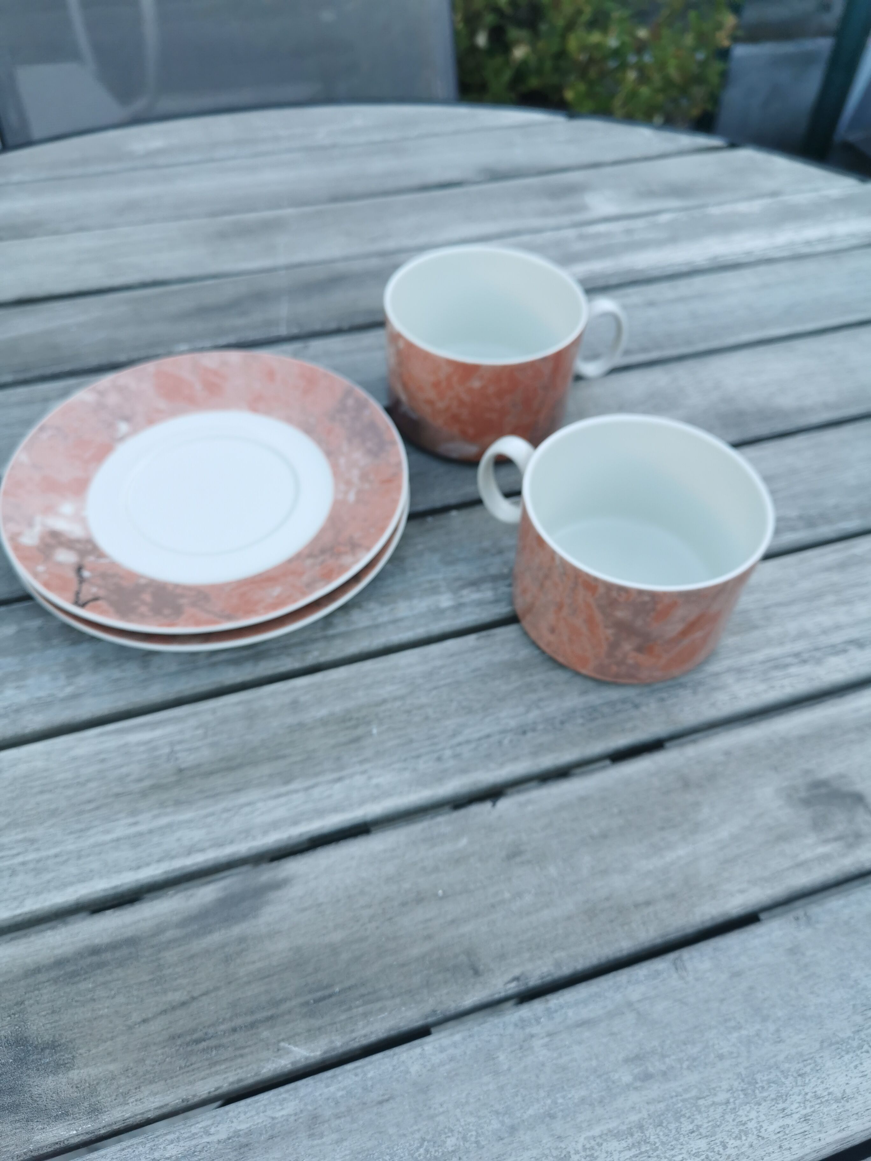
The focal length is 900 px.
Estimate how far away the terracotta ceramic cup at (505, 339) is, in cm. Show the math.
Edges: (386, 337), (626, 337)
Physical size: about 10.5 cm
Size in the image = 626 - 386 = 240 px
Depth = focal length * physical size / size in the image = 900 * 10.5 / 240 = 39.4 cm
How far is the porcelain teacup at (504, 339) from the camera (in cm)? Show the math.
Edges: (386, 336), (626, 336)
Physical size: about 10.5 cm
Size in the image = 626 - 386 = 240 px
Depth = focal length * physical size / size in the image = 900 * 10.5 / 240 = 39.4 cm
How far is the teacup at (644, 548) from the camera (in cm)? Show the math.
Edges: (487, 510), (774, 512)
Physical size: about 10.5 cm
Size in the image = sqrt((774 - 487)^2 + (512 - 510)^2) = 287 px
Depth = focal length * physical size / size in the image = 900 * 10.5 / 287 = 32.9 cm
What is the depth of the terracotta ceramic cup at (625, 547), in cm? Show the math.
Edges: (484, 503), (773, 504)
Physical size: about 10.5 cm
Size in the image = sqrt((773 - 484)^2 + (504 - 503)^2) = 289 px
Depth = focal length * physical size / size in the image = 900 * 10.5 / 289 = 32.7 cm
